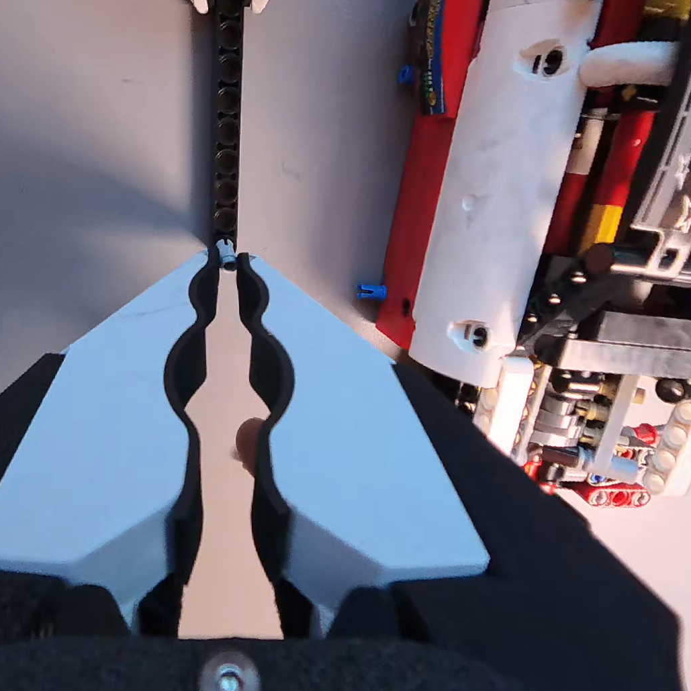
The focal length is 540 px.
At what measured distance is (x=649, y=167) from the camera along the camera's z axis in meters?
0.116

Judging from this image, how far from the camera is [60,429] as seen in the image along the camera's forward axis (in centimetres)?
7.5

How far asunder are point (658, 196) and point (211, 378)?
0.404ft

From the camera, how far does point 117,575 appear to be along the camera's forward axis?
0.064 m

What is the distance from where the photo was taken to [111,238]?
0.146m

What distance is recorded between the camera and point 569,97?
128 mm

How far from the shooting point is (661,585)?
275mm

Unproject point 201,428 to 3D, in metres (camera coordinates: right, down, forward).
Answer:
(-0.050, 0.027, 0.177)

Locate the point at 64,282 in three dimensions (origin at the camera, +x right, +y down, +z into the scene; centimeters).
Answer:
(-8.4, -1.8, 14.5)

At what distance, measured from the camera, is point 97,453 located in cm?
7.2

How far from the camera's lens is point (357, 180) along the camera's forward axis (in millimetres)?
166

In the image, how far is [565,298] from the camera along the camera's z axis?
0.133 metres

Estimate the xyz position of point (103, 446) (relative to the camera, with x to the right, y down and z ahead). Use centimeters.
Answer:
(-3.5, 1.5, 7.3)
